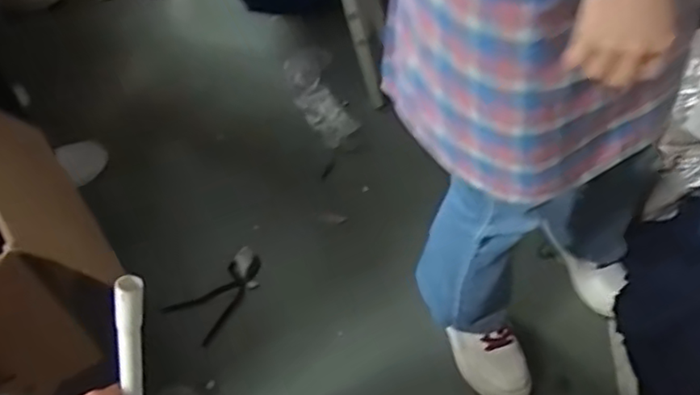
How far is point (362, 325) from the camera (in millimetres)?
1030

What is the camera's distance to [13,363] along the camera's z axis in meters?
0.68

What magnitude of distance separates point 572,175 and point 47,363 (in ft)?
2.03

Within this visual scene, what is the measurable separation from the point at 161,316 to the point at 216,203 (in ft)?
0.89

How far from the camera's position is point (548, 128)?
61.6 cm

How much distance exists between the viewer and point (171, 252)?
1.14 metres

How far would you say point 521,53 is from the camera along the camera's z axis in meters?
0.55

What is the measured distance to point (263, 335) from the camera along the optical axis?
1.01 meters

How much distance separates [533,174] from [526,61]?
0.14m

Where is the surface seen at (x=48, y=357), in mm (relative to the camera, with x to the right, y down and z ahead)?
(-332, 177, 701)

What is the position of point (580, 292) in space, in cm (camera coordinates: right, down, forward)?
(37.7, 15.4, 100.9)

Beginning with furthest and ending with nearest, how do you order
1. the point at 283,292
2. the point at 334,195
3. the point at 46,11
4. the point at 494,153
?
the point at 46,11, the point at 334,195, the point at 283,292, the point at 494,153

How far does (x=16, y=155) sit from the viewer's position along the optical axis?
82.3cm

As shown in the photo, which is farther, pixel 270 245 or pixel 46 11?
pixel 46 11

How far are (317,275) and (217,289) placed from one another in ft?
0.56

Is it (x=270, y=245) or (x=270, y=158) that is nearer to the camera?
(x=270, y=245)

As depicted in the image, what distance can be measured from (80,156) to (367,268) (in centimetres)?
59.7

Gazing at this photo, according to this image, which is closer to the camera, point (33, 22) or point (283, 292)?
point (283, 292)

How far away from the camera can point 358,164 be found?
1195mm

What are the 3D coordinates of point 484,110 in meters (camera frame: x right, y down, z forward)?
(0.131, -0.085, 0.603)

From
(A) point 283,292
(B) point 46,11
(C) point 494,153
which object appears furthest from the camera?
(B) point 46,11

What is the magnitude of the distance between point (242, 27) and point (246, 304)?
2.485 feet

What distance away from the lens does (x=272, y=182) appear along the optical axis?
1246mm
